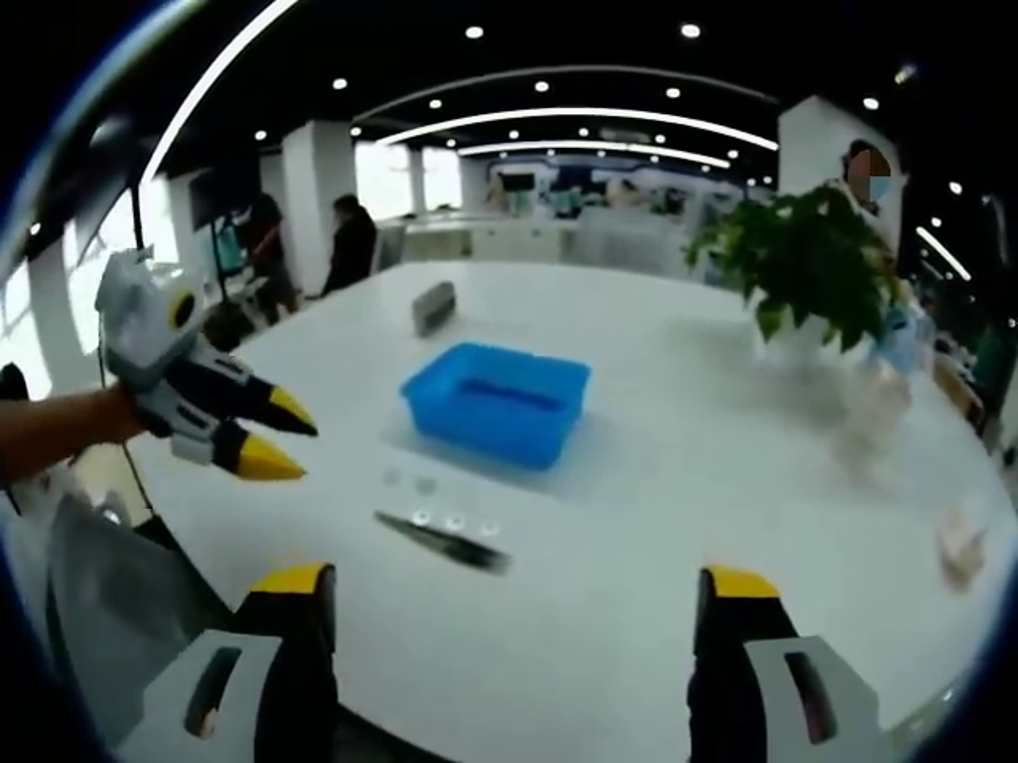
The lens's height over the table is 23.1 centimeters.
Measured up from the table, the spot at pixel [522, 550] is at 0.0 centimeters.
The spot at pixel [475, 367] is 2.7 centimeters above the table.
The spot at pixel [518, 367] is 3.8 centimeters above the table.
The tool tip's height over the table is 10.8 centimeters.
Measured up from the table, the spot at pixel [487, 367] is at 3.0 centimeters.
